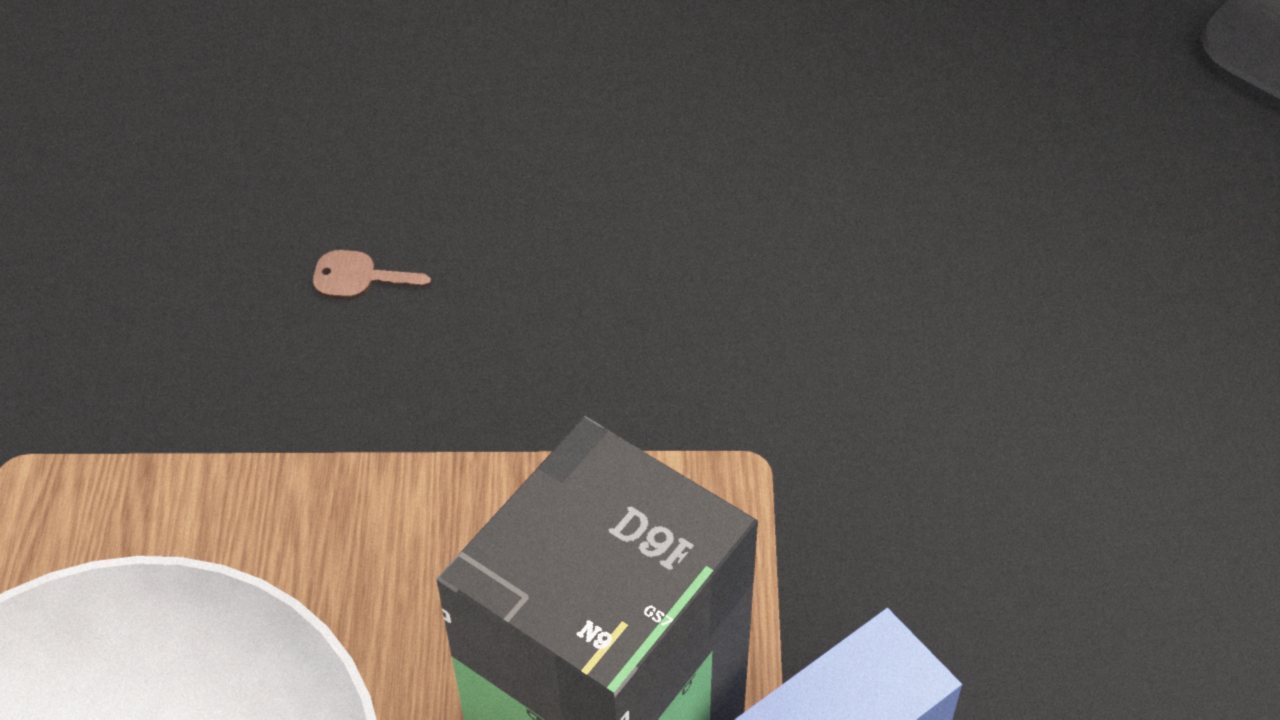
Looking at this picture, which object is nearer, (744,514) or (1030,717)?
(744,514)

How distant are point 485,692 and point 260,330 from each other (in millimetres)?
239

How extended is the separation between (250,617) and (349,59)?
1.006 feet

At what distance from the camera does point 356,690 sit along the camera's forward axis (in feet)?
2.05

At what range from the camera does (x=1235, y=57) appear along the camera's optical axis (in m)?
0.84

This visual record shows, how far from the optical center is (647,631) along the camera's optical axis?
1.749 ft

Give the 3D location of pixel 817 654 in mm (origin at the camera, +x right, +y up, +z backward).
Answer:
(64, -106, -675)

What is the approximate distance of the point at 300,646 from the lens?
0.65 meters

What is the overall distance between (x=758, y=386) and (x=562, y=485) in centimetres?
19.8

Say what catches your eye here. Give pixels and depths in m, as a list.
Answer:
- box (603, 593): 0.541 m

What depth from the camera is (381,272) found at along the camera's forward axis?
78.0 cm

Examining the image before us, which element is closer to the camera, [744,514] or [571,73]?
[744,514]

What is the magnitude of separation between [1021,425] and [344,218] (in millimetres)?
296

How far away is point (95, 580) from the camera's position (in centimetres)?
65.5

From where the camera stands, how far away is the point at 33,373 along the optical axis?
75.5cm

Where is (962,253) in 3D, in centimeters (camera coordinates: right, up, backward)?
(13.5, 4.5, -78.6)

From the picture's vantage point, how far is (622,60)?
85.7cm

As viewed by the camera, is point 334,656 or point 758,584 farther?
point 758,584
